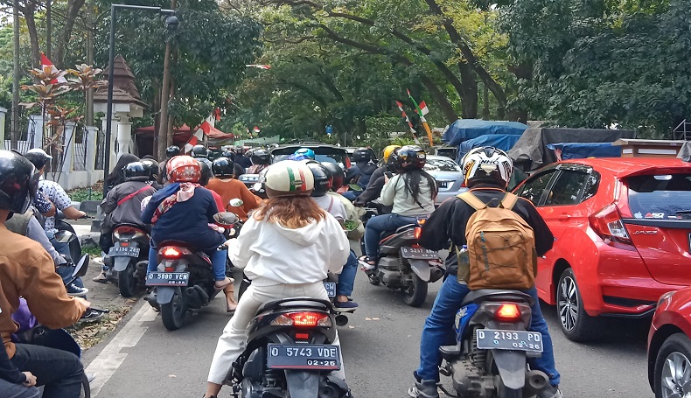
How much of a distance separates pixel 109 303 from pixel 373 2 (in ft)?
62.8

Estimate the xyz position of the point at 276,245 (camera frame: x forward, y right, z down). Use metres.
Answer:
(4.34, -0.39, 0.26)

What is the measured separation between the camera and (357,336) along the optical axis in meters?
7.21

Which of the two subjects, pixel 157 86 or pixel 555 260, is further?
pixel 157 86

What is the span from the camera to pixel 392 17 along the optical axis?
25547mm

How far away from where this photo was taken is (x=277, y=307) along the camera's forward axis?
165 inches

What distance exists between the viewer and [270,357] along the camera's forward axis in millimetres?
4043

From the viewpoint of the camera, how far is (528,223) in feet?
15.4

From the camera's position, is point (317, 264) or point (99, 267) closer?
point (317, 264)

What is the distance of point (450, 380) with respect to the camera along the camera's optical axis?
575cm

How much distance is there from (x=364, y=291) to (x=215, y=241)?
2698mm

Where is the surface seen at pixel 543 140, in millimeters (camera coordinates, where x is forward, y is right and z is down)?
(15883, 4082, -1207)

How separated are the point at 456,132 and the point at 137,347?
15396 millimetres

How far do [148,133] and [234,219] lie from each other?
92.4 feet

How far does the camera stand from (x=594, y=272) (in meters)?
6.37

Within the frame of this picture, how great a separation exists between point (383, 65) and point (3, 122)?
709 inches

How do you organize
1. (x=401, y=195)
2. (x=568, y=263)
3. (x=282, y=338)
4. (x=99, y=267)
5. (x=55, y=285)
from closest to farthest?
(x=55, y=285) < (x=282, y=338) < (x=568, y=263) < (x=401, y=195) < (x=99, y=267)

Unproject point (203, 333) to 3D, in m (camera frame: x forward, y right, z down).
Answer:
(7.14, -1.32, 1.25)

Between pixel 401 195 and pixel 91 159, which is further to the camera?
pixel 91 159

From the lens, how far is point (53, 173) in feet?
59.7

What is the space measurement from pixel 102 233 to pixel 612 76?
11.6 meters

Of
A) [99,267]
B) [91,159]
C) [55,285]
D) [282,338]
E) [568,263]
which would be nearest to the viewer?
[55,285]

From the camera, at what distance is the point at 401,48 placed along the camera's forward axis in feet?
87.3
